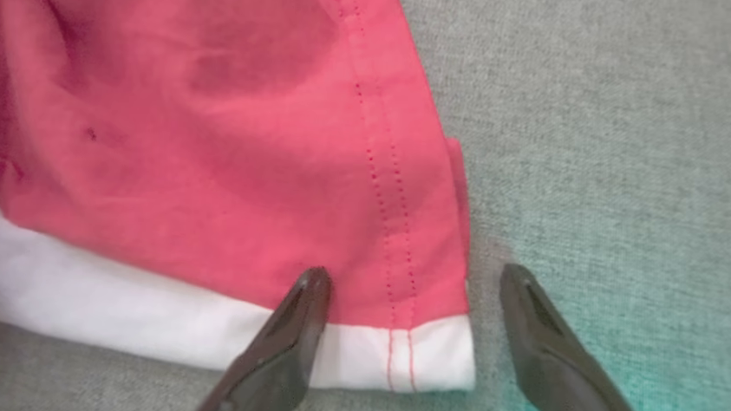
Please report the distance between the lens and the point at x=556, y=287. Spell it out.
Ninety-five millimetres
distance camera the point at x=663, y=20
Spell it out.
One hundred twenty-seven millimetres
Is the point at x=480, y=46 or the point at x=434, y=394 the nearer one?
The point at x=434, y=394
Work out how far the point at x=395, y=161 is from the camera's viewpoint. Spell it out.
One hundred two millimetres
What's the z-distance of the point at x=200, y=373 from the camera? Spell it out.
One hundred one millimetres
